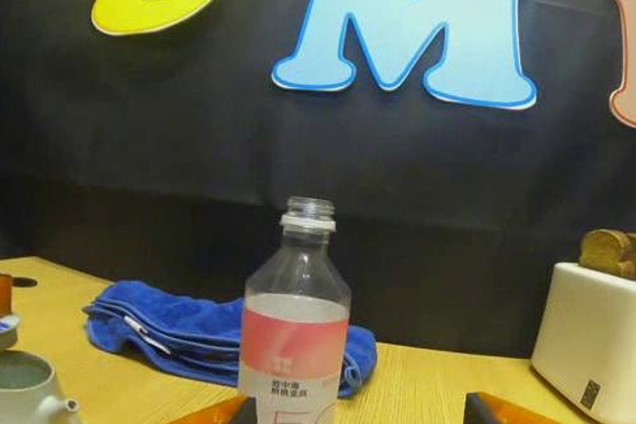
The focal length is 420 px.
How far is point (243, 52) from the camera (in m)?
0.548
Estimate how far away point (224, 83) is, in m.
0.553
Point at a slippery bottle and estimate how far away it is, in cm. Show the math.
Position in the image: (297, 301)
Edge pixels: (241, 337), (343, 345)
Span in the image = √((343 - 241)² + (345 - 337)²) = 102 px
Physical span ≈ 5.4 cm
Distance from the camera = focal length × physical span / span in the image = 420 × 5.4 / 102 = 22.2 cm
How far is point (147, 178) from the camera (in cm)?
57.6
